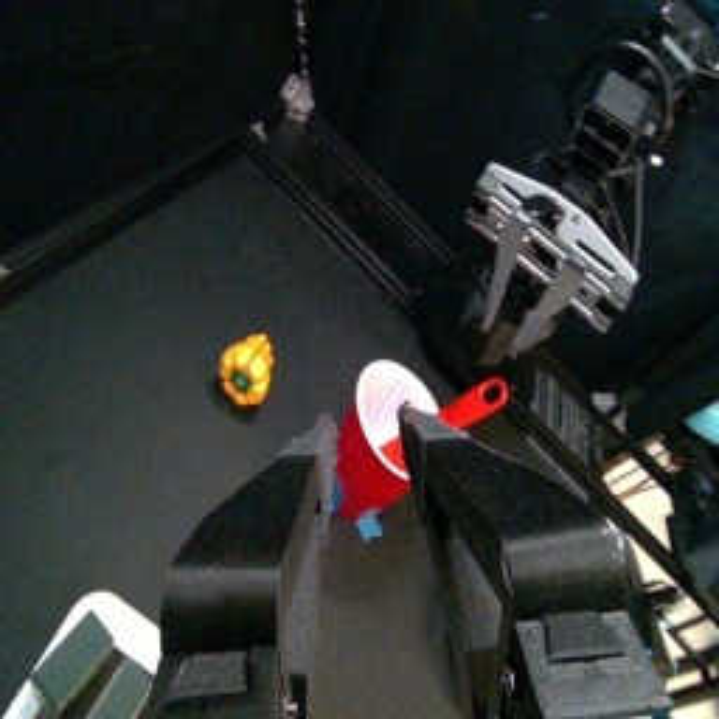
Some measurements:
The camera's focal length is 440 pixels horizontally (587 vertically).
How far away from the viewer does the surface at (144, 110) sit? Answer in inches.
19.2 inches.
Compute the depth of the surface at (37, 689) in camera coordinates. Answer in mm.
240 millimeters.
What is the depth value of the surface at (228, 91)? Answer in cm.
62.1 centimeters.
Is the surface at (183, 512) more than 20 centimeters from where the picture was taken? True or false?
True.
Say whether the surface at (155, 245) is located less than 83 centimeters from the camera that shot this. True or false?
True.
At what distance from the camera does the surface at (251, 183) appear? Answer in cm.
66.1 centimeters.
